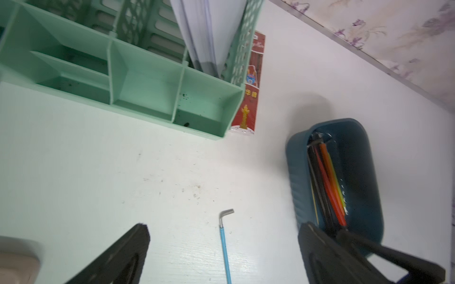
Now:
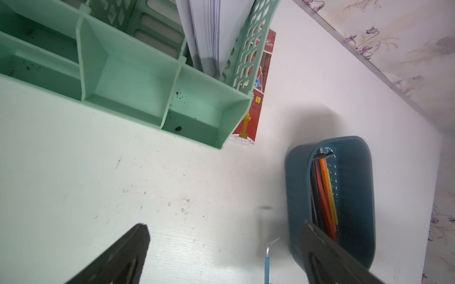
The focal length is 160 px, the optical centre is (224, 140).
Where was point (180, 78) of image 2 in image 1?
[184, 79]
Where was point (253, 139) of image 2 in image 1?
[253, 129]
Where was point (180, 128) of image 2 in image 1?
[188, 123]
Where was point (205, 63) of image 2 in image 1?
[205, 67]
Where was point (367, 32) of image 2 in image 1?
[354, 24]
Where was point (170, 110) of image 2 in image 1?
[178, 109]
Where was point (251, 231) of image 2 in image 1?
[259, 214]
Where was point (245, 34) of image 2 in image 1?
[238, 40]
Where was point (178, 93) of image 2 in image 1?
[184, 95]
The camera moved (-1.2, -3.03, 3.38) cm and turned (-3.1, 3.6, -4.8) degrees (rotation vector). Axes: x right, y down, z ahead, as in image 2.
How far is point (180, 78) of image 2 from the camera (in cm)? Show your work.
In image 1: (184, 79)
Lens distortion: small, but non-square pixels can throw off triangulation
Depth ≈ 18.6 cm
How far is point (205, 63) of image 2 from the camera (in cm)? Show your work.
In image 1: (205, 67)
Lens distortion: small, but non-square pixels can throw off triangulation
Depth ≈ 21.0 cm
